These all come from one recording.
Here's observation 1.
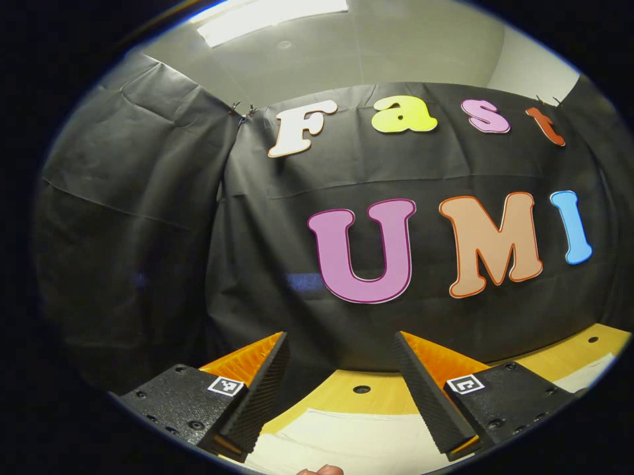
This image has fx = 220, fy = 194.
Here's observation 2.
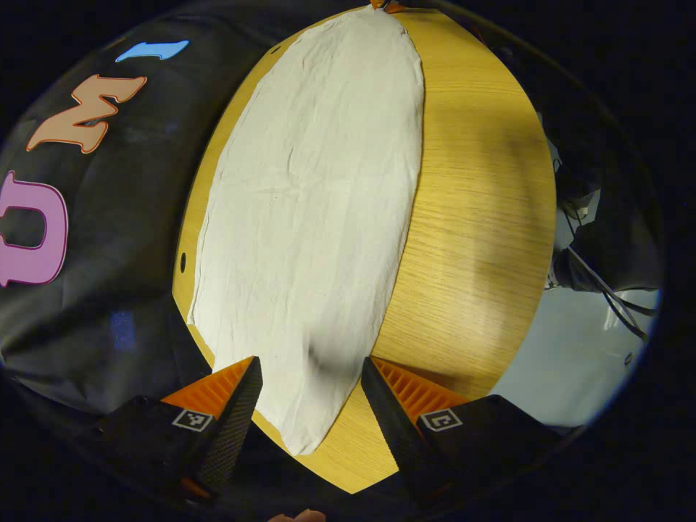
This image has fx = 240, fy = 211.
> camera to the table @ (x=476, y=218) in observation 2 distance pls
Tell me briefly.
Estimated at 9.9cm.
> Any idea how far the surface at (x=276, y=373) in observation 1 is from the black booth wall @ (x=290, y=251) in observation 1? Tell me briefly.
49.6cm
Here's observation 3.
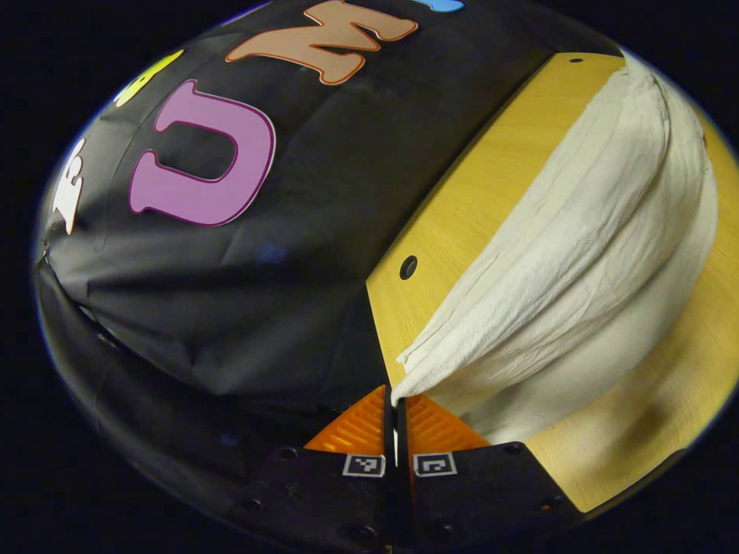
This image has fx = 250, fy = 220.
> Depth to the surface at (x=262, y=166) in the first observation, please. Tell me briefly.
68.6cm from the camera.
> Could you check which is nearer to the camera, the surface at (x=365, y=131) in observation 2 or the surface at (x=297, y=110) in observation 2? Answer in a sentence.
Pretty sure it's the surface at (x=365, y=131) in observation 2.
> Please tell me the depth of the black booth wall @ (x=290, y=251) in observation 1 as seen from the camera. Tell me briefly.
Maybe 59.2cm.
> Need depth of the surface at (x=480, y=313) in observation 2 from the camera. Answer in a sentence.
Its depth is about 9.4cm.
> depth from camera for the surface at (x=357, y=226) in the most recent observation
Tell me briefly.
57.6cm, roughly.
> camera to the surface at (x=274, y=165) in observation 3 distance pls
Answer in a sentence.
It's about 41.4cm away.
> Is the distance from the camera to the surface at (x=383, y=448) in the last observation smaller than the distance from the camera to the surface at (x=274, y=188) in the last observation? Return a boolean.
True
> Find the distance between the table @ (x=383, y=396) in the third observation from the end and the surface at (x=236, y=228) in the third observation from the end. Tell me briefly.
Estimated: 73.5cm.
